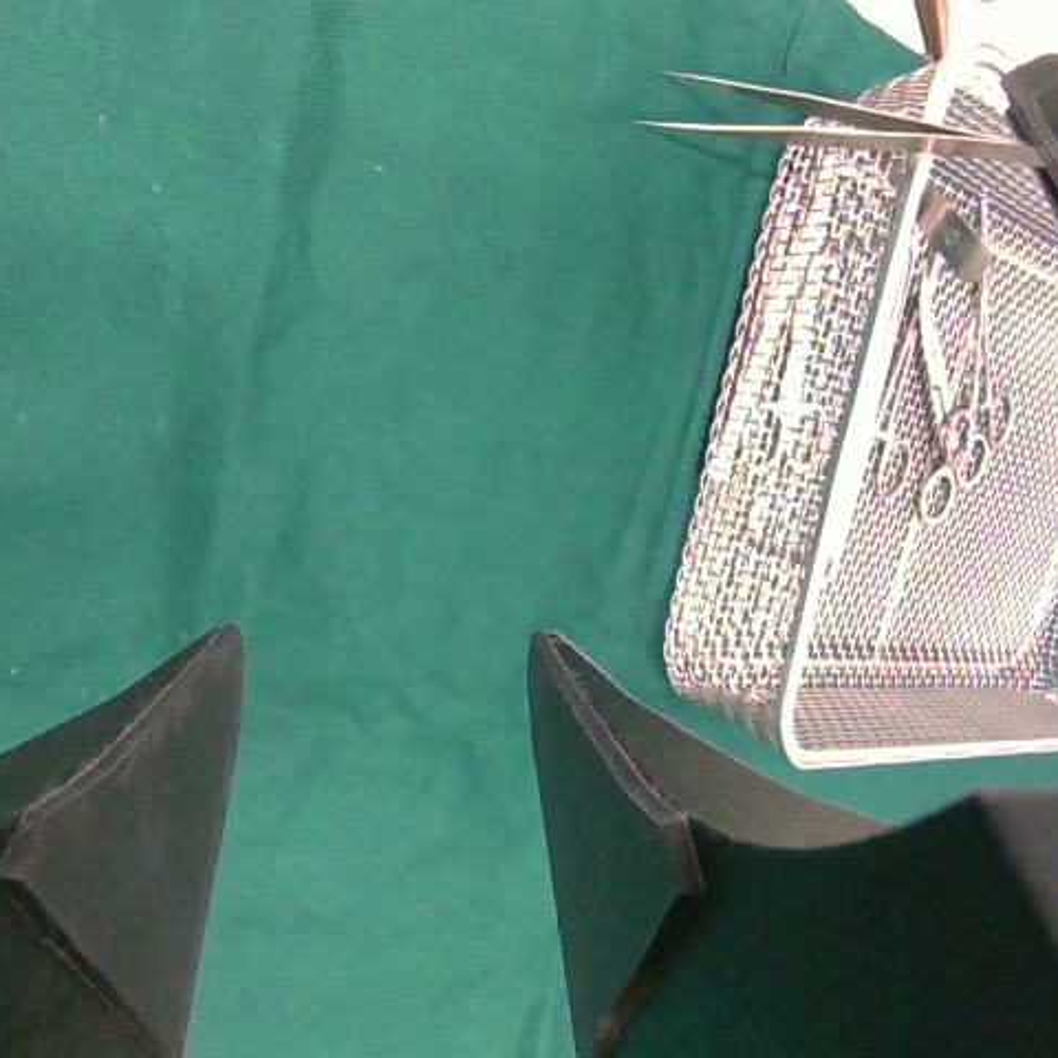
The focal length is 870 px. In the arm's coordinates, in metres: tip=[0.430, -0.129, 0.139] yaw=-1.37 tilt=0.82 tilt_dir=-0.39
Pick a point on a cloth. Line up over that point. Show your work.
Cloth: at (144, 325)
Going straight down, the gripper lands at: (191, 529)
Gap right in the picture ≈ -0.010 m
Gap up in the picture ≈ 0.057 m
Picture right, in the arm's axes = (cos(yaw), sin(yaw)) = (cos(-1.37), sin(-1.37)) = (0.199, -0.980)
Picture up, in the arm's axes = (-sin(yaw), cos(yaw)) = (0.980, 0.199)
Move = gap right · picture right + gap up · picture up = -0.010 · (0.199, -0.980) + 0.057 · (0.980, 0.199) = (0.054, 0.021) m
New position = tip + move = (0.430, -0.129) + (0.054, 0.021) = (0.484, -0.108) m
Distance to move = √(0.054² + 0.021²) = 0.058 m
Lined up before moving (within 0.02 m)? 0.058 ≥ 0.02, so no
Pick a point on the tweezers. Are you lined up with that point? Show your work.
Tweezers: at (865, 126)
Going straight down, the gripper lands at: (191, 529)
Gap right in the picture ≈ 0.223 m
Gap up in the picture ≈ 0.125 m
Picture right, in the arm's axes = (cos(yaw), sin(yaw)) = (cos(-1.37), sin(-1.37)) = (0.199, -0.980)
Picture up, in the arm's axes = (-sin(yaw), cos(yaw)) = (0.980, 0.199)
Move = gap right · picture right + gap up · picture up = 0.223 · (0.199, -0.980) + 0.125 · (0.980, 0.199) = (0.167, -0.194) m
New position = tip + move = (0.430, -0.129) + (0.167, -0.194) = (0.597, -0.323) m
Distance to move = √(0.167² + (-0.194)²) = 0.256 m
Lined up (within 0.02 m)? 0.256 ≥ 0.02, so no
